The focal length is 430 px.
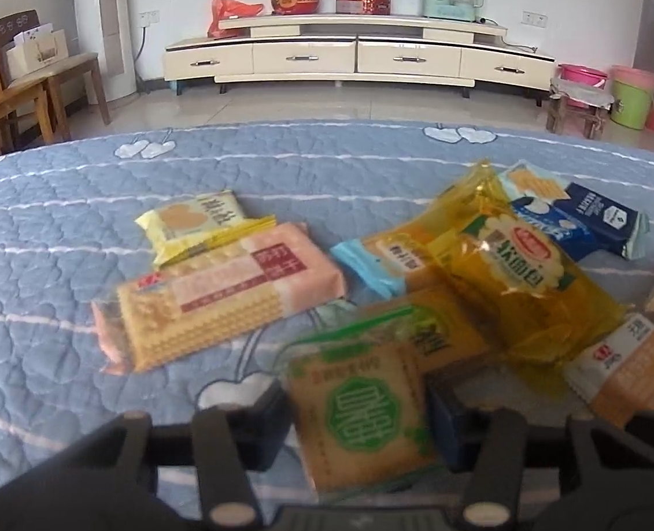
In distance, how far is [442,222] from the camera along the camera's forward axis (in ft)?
0.60

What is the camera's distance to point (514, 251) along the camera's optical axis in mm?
168

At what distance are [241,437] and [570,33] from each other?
2963mm

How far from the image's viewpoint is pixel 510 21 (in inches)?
84.93

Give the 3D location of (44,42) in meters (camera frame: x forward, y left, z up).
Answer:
(1.649, 1.482, 1.159)

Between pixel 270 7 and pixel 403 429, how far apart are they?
270.9 centimetres

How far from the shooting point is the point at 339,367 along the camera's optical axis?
0.426 ft

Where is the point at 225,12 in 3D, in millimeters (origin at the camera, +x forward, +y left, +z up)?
(2257, 643, 1542)

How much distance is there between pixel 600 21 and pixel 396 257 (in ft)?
9.68

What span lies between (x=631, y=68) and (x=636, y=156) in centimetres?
252.1

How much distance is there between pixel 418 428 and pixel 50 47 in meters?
2.48

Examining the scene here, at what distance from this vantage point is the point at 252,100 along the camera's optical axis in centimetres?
224.1

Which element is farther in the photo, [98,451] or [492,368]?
[492,368]

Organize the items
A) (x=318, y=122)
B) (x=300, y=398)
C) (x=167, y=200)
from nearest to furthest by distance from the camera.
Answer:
(x=300, y=398) → (x=167, y=200) → (x=318, y=122)

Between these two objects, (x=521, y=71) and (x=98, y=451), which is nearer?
(x=98, y=451)

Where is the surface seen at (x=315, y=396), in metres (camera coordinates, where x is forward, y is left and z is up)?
(0.125, 0.004, -0.039)

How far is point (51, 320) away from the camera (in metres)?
0.20

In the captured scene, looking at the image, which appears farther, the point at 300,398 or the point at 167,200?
the point at 167,200

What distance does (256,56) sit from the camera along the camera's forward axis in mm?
2235

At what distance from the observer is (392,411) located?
12.3 cm

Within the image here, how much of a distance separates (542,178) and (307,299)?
0.20m

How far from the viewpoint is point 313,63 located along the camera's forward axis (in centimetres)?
223.6

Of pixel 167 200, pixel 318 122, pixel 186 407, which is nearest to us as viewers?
pixel 186 407
